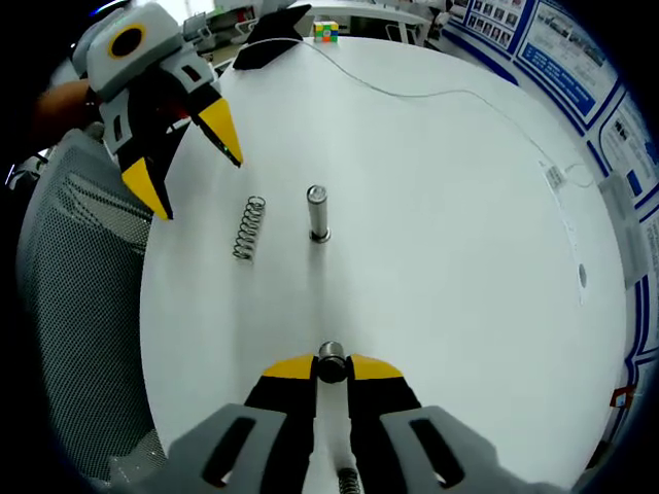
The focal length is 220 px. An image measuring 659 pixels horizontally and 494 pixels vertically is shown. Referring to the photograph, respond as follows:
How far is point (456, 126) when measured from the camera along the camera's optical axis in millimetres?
231

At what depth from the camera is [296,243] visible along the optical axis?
169mm

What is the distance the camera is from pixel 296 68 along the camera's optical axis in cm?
27.5

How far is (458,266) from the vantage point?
166 millimetres

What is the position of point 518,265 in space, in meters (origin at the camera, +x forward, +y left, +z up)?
(0.167, -0.195, -0.012)

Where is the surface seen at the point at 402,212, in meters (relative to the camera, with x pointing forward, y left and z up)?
(0.180, -0.060, 0.036)

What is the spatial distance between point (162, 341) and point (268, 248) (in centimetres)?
13.4

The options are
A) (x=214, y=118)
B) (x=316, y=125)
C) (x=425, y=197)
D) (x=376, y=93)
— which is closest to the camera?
(x=214, y=118)

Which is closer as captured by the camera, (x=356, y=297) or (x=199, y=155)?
(x=356, y=297)

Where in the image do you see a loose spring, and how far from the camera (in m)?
(248, 227), 0.171 m

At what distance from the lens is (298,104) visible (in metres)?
0.231

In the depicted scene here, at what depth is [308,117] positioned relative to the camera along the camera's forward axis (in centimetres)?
22.0

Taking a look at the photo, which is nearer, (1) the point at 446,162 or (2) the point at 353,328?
(2) the point at 353,328

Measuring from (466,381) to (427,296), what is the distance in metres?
0.086

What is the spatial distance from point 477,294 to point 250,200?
218 mm

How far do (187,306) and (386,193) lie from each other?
19.9 centimetres

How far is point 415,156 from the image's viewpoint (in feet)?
0.667

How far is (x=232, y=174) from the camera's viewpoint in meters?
0.191
